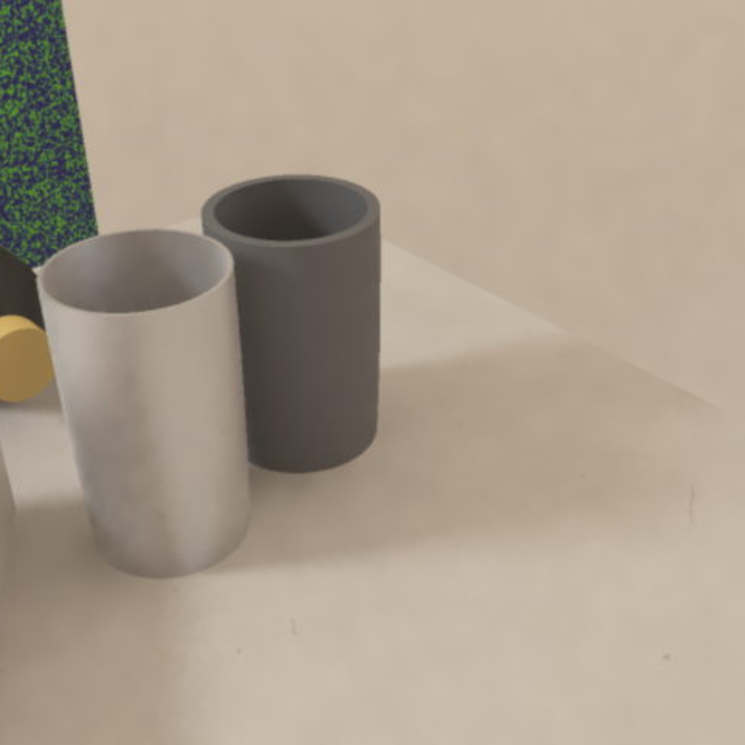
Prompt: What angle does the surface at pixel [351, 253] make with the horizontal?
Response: 90 deg

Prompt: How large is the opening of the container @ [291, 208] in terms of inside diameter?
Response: 54 millimeters

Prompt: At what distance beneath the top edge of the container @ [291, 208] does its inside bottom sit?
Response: 86 millimeters

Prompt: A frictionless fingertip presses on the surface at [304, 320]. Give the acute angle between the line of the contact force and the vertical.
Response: 90 deg

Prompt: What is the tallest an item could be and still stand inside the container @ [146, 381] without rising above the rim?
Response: 97 millimeters

